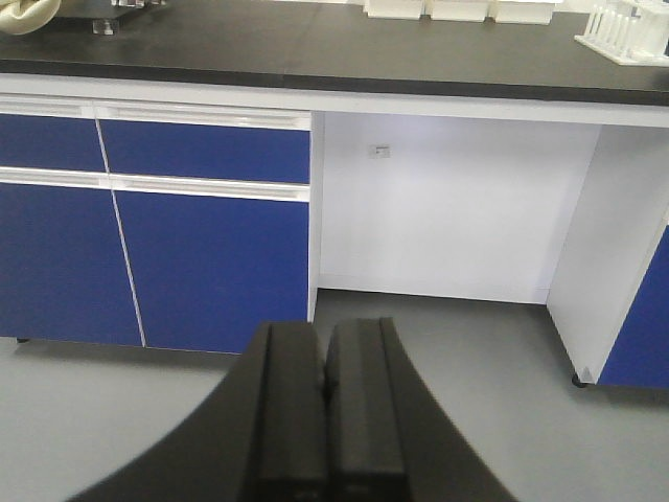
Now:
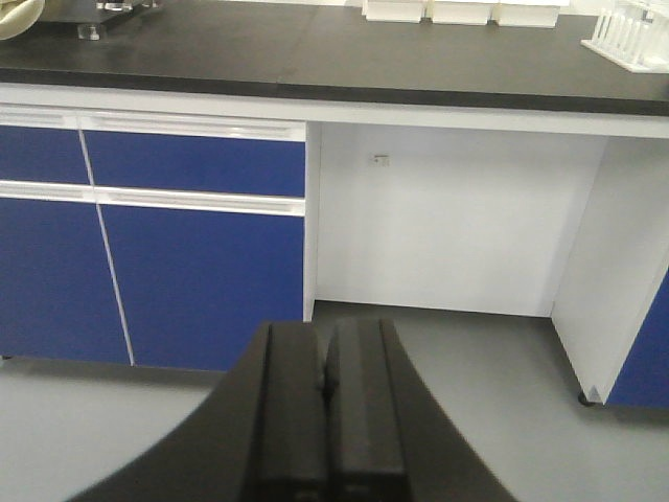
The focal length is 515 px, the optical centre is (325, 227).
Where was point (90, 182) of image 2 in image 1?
[105, 169]
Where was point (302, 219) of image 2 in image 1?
[307, 204]
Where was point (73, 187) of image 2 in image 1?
[90, 174]
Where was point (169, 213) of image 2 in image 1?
[180, 200]
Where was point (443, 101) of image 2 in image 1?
[441, 92]
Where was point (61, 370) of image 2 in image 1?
[74, 353]
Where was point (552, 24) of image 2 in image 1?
[547, 21]
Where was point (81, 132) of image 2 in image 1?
[97, 121]
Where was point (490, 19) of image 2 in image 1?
[487, 16]
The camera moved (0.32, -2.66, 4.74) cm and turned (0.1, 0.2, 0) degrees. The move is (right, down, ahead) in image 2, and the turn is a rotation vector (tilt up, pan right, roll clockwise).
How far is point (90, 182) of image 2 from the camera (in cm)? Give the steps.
In image 1: (105, 169)
Lens distortion: small
With the camera's turn undone = (105, 169) rotated by (-0.1, -0.2, 0) degrees = (103, 170)
Parallax in x = 103 - 90 = 13 px
Pixels from centre = 103 - 325 = -222 px
Depth = (focal length · move right - pixels from centre · move ahead) / parallax = (515 · 0.32 - (-222) · 4.74) / 13 = (164.8 - (-1052.28)) / 13 = 1217.08 / 13 = 93.6 cm
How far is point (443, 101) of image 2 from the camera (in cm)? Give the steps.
In image 1: (441, 92)
Lens distortion: small
With the camera's turn undone = (441, 92) rotated by (-0.1, -0.2, 0) degrees = (439, 93)
Parallax in y = 93 - 101 = -8 px, too small to triangulate
Estimated depth ≈ 80.8 cm
